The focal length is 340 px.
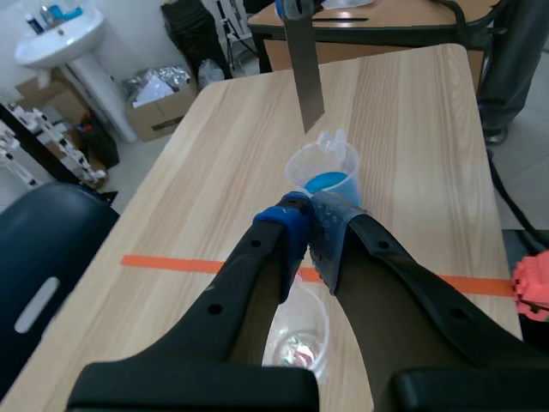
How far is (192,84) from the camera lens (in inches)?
87.08

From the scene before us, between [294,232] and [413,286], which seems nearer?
[413,286]

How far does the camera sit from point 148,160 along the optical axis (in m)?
2.17

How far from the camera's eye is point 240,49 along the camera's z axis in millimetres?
2553

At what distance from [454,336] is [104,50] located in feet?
8.93

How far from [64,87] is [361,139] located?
2.27 meters

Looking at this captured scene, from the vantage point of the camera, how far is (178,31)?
2142 millimetres

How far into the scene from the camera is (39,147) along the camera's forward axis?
66.06 inches

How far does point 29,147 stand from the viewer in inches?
64.00

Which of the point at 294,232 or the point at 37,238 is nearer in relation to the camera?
the point at 294,232

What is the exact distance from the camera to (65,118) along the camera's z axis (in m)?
2.20

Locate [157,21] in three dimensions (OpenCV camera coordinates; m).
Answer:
(-0.814, -1.291, 2.266)

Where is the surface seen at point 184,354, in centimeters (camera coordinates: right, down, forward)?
(-1.6, 2.5, 5.9)

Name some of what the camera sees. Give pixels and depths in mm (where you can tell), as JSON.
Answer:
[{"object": "empty beaker", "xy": [296, 344]}, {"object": "plate", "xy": [304, 69], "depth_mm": 330}, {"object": "blue beaker", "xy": [325, 172]}]

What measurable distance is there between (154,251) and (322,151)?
30.5 cm

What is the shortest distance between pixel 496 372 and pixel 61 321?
59.3 centimetres

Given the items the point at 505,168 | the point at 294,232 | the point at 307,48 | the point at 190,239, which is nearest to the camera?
the point at 294,232

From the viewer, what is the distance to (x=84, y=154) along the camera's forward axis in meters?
2.12
